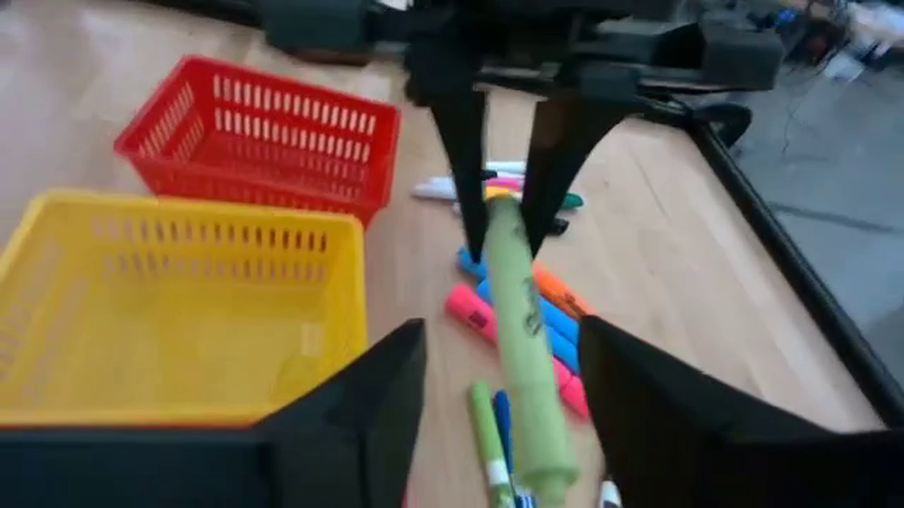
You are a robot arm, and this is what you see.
Q1. Compute the distance along the gripper's forward axis from the finger tips to the yellow tray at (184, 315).
[A] 12.8cm [B] 6.0cm [C] 2.8cm
A1. [A]

Q2. The yellow tray on the left side of the tool?
[A] No [B] Yes
A2. [B]

Q3. Must the end effector translate rightward to align with the pale green marker at (544, 449)?
[A] Yes [B] No
A3. [A]

Q4. Which direction along the image's vertical axis must the gripper shift to point at the pale green marker at (544, 449)?
[A] down [B] up
A4. [A]

